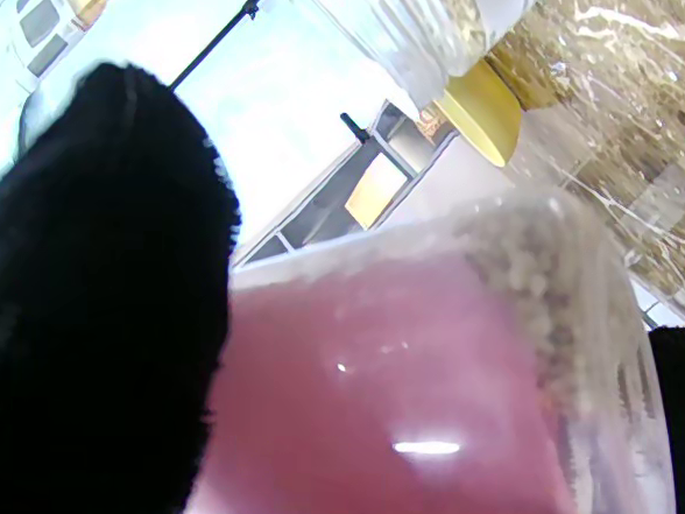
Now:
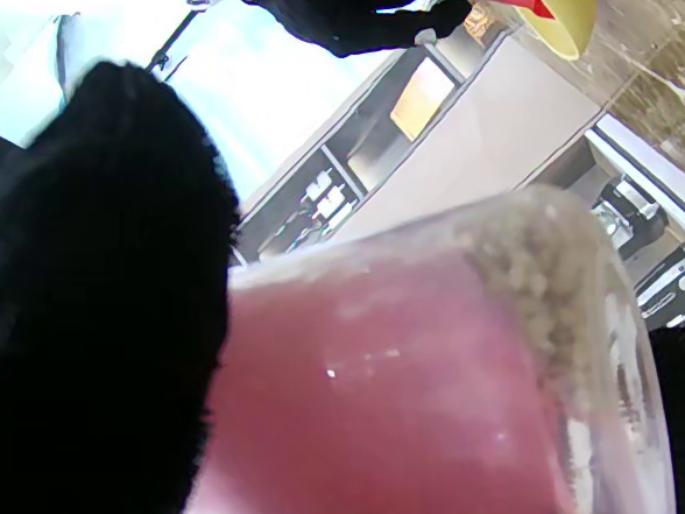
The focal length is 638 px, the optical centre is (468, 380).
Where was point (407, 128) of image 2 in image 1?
[361, 218]
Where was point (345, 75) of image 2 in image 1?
[304, 168]
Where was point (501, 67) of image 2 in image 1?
[451, 164]
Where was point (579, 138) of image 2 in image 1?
hidden
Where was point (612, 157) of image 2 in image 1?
hidden
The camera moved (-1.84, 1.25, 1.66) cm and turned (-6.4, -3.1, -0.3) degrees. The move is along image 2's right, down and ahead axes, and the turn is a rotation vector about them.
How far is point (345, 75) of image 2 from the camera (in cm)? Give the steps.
In image 1: (304, 168)
Lens distortion: small
With the camera's turn undone = (304, 168) rotated by (6.4, 3.1, 0.3) degrees = (335, 88)
Parallax in y = 88 − 75 = 13 px
Pixels from centre = 88 − 380 = -292 px
Depth = (focal length × move down − pixels from centre × move ahead) / parallax = (638 × 1.25 − (-292) × 1.66) / 13 = (797.5 − (-484.72)) / 13 = 1282.22 / 13 = 98.6 cm
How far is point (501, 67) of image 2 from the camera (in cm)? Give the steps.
In image 1: (451, 164)
Lens distortion: small
With the camera's turn undone = (451, 164) rotated by (6.4, 3.1, 0.3) degrees = (487, 81)
Parallax in x = 487 − 501 = -14 px
Pixels from centre = 487 − 468 = 19 px
Depth = (focal length × move right − pixels from centre × move ahead) / parallax = (638 × (-1.84) − 19 × 1.66) / (-14) = (-1173.92 − 31.54) / (-14) = -1205.46 / (-14) = 86.1 cm
